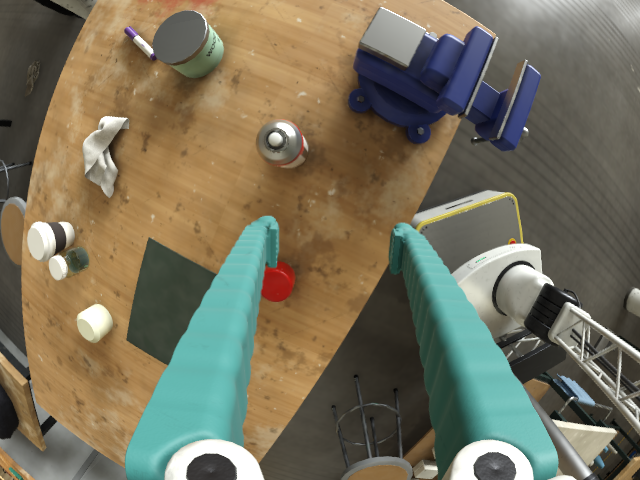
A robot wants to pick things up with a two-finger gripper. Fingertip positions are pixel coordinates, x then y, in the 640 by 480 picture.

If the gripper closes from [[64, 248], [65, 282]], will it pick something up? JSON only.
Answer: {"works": true}

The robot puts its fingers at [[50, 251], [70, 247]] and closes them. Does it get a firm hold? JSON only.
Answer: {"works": false, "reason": "slips"}

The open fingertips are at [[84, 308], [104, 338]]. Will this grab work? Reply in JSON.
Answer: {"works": true}

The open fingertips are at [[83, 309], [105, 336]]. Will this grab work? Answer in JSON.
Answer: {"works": true}

